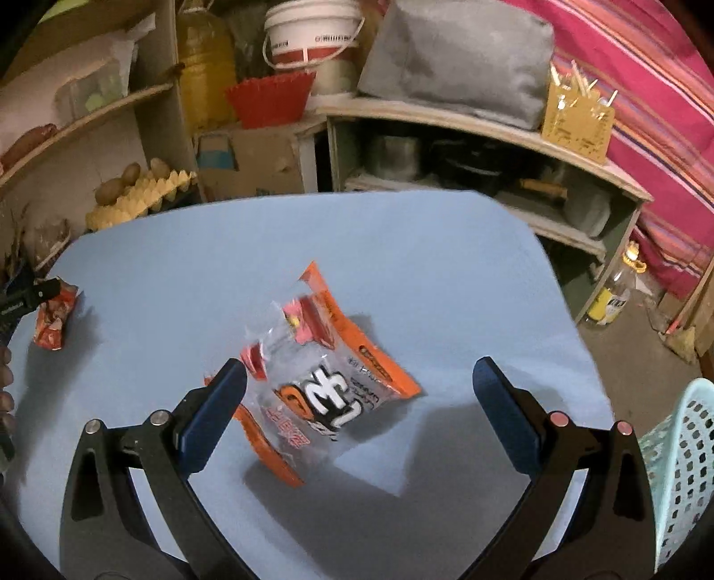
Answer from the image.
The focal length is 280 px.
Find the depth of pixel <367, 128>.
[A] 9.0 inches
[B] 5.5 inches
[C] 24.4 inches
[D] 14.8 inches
C
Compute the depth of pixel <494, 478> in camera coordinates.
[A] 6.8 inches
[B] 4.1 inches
B
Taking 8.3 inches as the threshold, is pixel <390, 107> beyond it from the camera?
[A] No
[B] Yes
B
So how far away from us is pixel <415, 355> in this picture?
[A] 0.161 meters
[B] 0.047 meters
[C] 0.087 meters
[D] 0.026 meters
A
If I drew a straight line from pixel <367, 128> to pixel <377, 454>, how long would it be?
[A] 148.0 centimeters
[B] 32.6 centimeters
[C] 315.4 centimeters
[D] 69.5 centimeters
D
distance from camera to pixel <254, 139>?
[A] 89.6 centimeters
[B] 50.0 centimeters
B
